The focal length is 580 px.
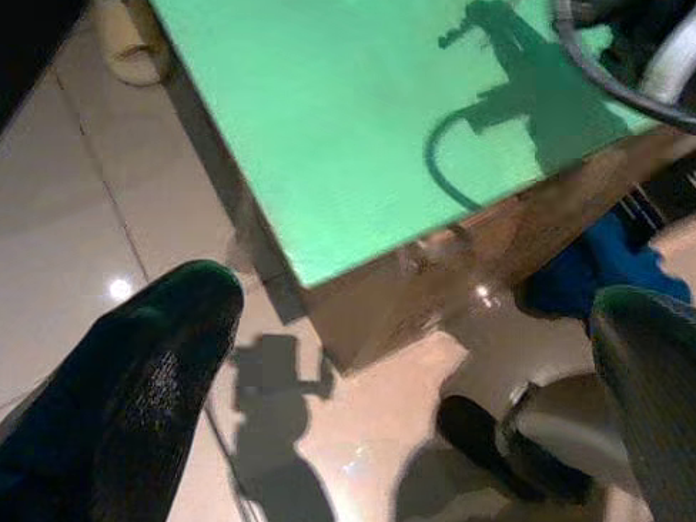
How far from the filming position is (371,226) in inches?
11.90

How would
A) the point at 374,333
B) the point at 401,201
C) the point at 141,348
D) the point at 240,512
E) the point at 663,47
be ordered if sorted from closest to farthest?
1. the point at 141,348
2. the point at 663,47
3. the point at 401,201
4. the point at 374,333
5. the point at 240,512

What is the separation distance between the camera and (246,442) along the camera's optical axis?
74.9 cm

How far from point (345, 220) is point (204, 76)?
0.370 feet

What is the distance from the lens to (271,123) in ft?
1.02

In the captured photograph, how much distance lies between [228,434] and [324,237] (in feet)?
1.73

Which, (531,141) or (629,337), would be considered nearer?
(629,337)

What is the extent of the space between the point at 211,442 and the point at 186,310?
0.71 meters

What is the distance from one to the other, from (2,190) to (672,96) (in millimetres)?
872

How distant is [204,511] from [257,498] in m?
0.07

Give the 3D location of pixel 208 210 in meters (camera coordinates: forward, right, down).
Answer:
(0.846, -0.201, -0.074)

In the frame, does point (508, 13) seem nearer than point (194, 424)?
No

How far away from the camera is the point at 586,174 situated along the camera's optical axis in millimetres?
375

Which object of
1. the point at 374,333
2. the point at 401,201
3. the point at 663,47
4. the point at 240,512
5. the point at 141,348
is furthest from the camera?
the point at 240,512

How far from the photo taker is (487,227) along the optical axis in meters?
0.37

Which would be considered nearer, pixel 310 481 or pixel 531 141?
pixel 531 141

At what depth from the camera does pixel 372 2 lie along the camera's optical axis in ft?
1.10

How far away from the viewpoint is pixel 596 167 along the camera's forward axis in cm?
37.5

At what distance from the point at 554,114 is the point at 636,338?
0.912 ft

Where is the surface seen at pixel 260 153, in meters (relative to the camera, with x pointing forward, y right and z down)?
(0.308, -0.046, -0.057)

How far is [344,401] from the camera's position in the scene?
780 millimetres

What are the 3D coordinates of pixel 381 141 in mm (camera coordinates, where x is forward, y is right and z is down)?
(312, 18, -64)

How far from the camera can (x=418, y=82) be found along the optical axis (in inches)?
12.80
